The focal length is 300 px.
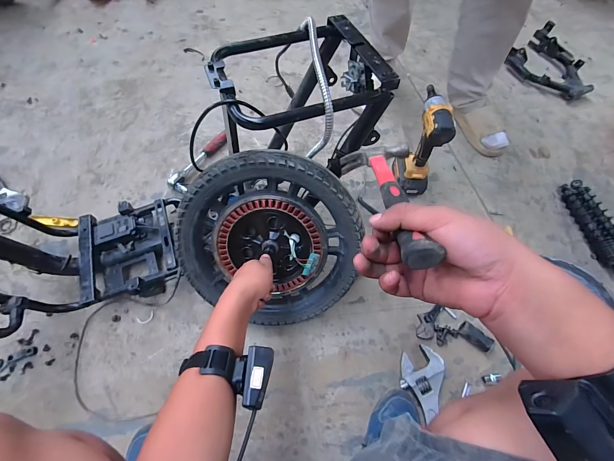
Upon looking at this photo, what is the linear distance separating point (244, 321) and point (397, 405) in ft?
1.26

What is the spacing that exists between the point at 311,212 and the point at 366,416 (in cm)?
43.7

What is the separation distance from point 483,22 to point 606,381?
887 mm

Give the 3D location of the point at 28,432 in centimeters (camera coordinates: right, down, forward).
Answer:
(-24.8, 17.9, 26.6)

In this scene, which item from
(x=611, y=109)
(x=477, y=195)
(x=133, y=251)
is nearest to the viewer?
(x=133, y=251)

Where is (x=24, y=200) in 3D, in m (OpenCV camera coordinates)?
(-0.756, -0.079, 0.801)

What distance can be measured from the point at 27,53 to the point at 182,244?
1151 mm

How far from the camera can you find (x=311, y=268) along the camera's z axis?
622 millimetres

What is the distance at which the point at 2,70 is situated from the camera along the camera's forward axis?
1.05 m

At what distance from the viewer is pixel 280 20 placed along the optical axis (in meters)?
1.25

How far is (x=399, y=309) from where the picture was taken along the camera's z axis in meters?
0.73

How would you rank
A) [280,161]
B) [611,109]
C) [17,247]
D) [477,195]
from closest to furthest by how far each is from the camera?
[280,161] → [17,247] → [477,195] → [611,109]

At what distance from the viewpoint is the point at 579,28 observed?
49.71 inches

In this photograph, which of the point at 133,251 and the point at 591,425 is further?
the point at 133,251

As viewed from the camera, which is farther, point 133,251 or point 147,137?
point 147,137

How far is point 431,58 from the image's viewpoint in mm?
1166

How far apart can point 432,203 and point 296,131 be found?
477 mm

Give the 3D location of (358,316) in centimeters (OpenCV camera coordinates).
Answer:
(12.4, 20.8, 72.2)

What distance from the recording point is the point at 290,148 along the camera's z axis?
0.93 m

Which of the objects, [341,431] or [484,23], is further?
[484,23]

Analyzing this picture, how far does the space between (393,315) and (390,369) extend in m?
0.12

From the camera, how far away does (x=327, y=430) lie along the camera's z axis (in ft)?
2.00

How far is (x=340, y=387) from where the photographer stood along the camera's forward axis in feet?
2.12
